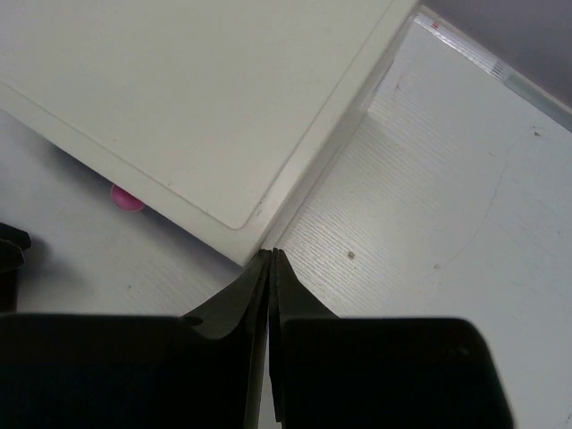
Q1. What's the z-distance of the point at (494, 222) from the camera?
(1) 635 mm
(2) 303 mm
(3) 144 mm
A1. 2

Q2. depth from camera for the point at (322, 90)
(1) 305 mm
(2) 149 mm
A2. 2

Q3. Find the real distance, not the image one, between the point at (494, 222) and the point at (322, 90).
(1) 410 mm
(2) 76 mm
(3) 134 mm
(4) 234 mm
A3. 4

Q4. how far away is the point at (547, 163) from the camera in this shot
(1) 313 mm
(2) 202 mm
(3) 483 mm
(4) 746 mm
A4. 1

